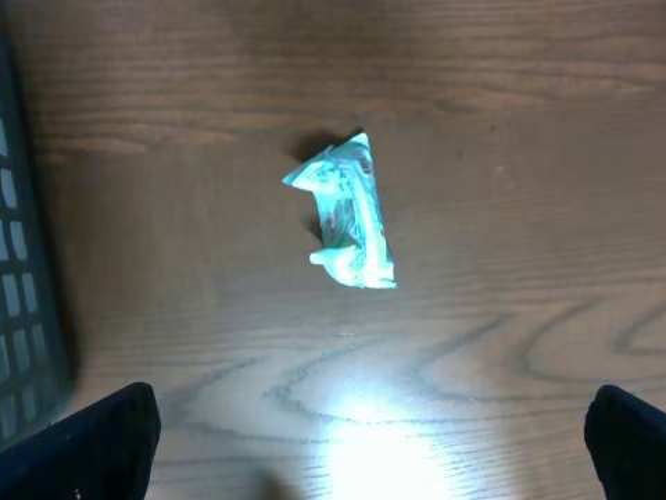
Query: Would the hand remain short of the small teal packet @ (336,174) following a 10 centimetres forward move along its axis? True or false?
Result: True
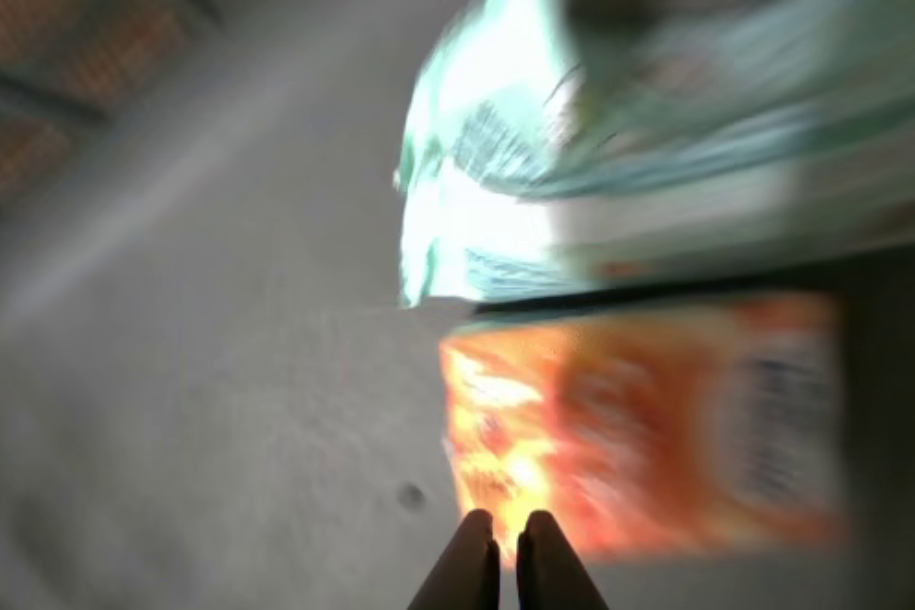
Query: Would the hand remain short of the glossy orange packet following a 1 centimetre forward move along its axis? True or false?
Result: True
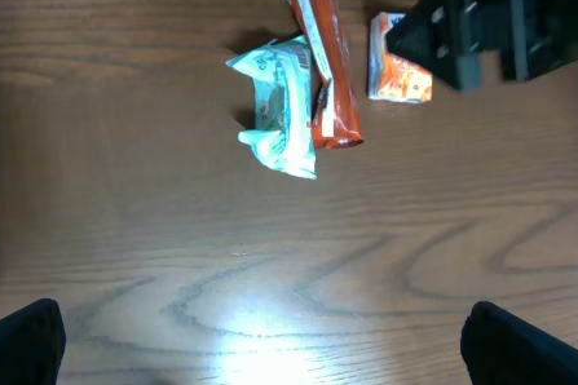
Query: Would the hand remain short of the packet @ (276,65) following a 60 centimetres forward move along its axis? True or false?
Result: False
